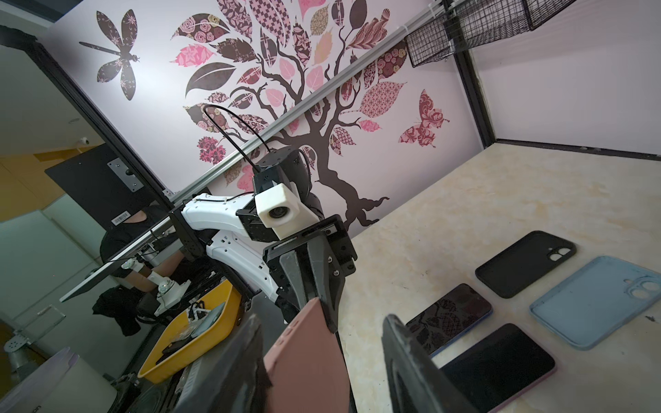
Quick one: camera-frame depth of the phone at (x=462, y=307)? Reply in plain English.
I'd estimate 416 millimeters.
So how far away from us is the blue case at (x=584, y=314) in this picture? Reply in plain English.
I'd estimate 328 millimeters.
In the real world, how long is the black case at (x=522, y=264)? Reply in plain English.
It's 154 millimeters long.
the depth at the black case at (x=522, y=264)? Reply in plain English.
The black case at (x=522, y=264) sits about 422 millimeters away.
